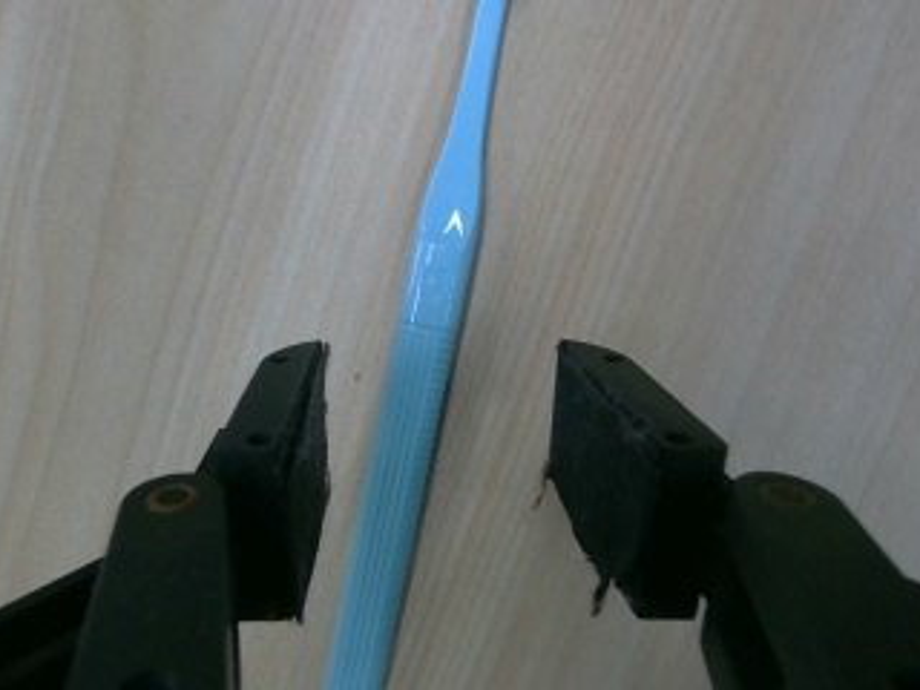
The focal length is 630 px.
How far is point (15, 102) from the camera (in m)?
0.14
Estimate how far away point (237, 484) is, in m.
0.07
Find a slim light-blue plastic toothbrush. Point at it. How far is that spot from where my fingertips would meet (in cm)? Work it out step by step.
Where the fingertips would meet: pixel (444, 386), depth ≈ 11.4 cm
Slim light-blue plastic toothbrush: pixel (432, 332), depth ≈ 13.2 cm
Forward = object depth - fingertip depth = 13.2 - 11.4 = 1.8 cm
Right of the fingertips ≈ -0.1 cm
Down from the fingertips ≈ -1.0 cm
Total distance = sqrt(forward^2 + right^2 + down^2) = sqrt(1.8^2 + (-0.1)^2 + (-1.0)^2) = 2.1 cm
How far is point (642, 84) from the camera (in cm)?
12.3
